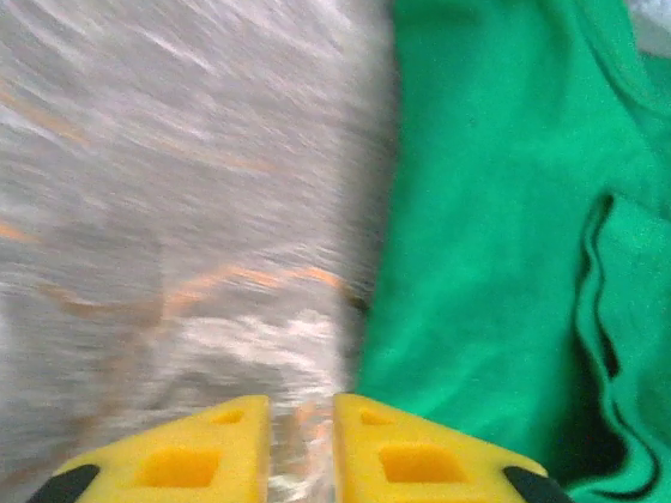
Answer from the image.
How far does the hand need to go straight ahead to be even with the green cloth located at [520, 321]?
0.033 metres forward.
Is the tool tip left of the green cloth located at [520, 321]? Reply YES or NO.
YES.
